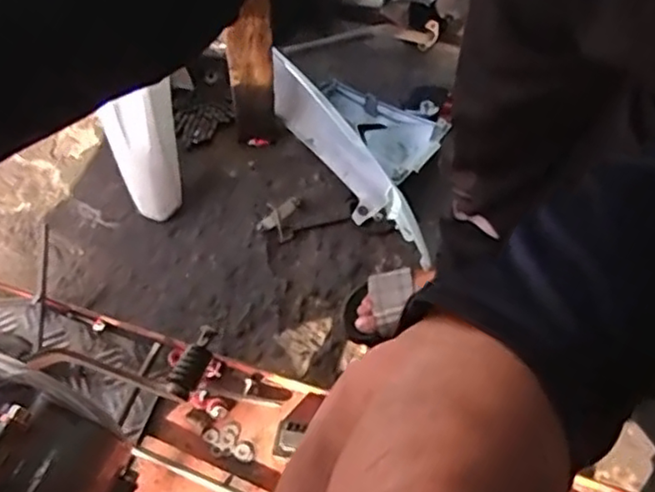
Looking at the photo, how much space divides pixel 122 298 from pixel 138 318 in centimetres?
5.1

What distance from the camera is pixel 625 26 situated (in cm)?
52.7

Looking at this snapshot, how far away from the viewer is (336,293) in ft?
3.868

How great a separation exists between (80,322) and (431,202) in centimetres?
70.8

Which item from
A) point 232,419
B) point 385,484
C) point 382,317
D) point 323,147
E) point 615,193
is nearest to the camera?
point 385,484

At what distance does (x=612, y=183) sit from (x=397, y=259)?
0.974 m

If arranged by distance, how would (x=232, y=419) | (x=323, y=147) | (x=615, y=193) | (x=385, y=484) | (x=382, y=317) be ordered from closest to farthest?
(x=385, y=484) < (x=615, y=193) < (x=232, y=419) < (x=382, y=317) < (x=323, y=147)

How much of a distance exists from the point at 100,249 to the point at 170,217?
0.134m

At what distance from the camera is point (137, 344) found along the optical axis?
0.676 m

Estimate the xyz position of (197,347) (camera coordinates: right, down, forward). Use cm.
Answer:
(-8.1, 6.3, 41.2)

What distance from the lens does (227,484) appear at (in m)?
0.630

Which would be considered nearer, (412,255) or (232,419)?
(232,419)

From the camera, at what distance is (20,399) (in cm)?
29.5

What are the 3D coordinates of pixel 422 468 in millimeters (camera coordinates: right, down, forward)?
(18, 42, 125)

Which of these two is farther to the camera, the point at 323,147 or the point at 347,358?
the point at 323,147

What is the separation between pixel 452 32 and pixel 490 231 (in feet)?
2.203

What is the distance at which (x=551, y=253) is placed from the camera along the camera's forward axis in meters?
0.204

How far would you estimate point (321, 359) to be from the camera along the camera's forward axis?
3.682 feet

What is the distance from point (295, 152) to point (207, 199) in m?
0.198

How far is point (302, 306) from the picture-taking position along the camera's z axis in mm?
1166

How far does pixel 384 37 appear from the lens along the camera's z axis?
4.482 feet

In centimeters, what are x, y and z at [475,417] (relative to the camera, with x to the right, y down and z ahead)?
(3.0, 3.5, 13.5)

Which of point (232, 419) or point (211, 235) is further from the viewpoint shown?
point (211, 235)
